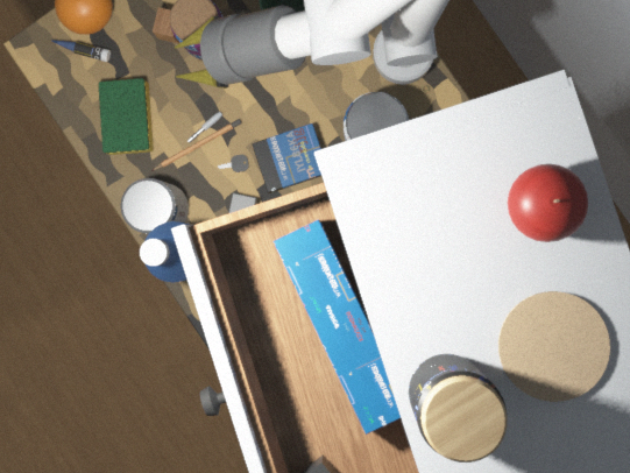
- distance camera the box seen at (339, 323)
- 2.9 feet
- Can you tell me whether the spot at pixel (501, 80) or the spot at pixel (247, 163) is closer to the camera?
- the spot at pixel (247, 163)
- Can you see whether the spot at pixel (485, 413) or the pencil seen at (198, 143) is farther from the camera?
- the pencil seen at (198, 143)
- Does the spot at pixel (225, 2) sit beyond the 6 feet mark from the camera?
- nope
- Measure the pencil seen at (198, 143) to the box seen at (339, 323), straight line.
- 1.9 feet
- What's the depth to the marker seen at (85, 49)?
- 4.5 feet
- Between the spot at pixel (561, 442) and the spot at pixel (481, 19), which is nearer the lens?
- the spot at pixel (561, 442)
